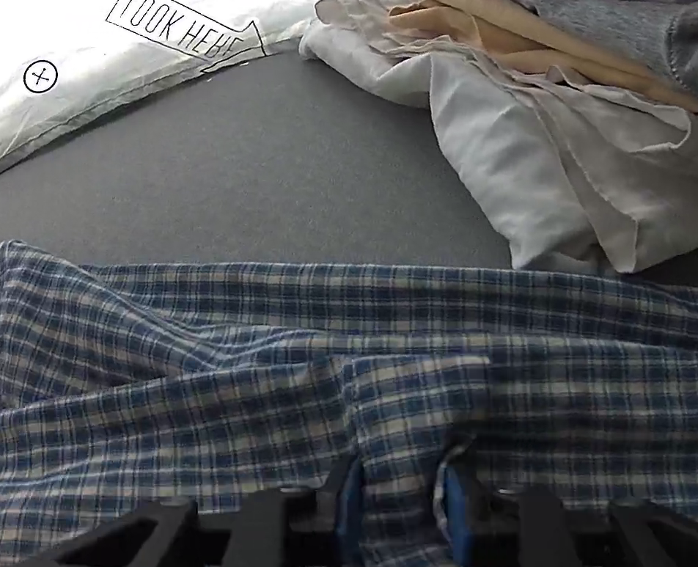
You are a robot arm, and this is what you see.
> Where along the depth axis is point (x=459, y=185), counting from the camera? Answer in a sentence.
The camera is separated from point (x=459, y=185) by 0.270m.
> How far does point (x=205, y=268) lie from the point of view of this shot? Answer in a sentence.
The distance from the camera to point (x=205, y=268) comes out to 0.235m.
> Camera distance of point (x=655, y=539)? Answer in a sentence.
The depth of point (x=655, y=539) is 0.066m.
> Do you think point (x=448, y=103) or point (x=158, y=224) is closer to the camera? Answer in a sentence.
Looking at point (x=448, y=103) and point (x=158, y=224), what sits nearer the lens is point (x=448, y=103).
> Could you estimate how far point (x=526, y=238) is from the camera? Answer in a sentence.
Point (x=526, y=238) is at a depth of 0.203m.
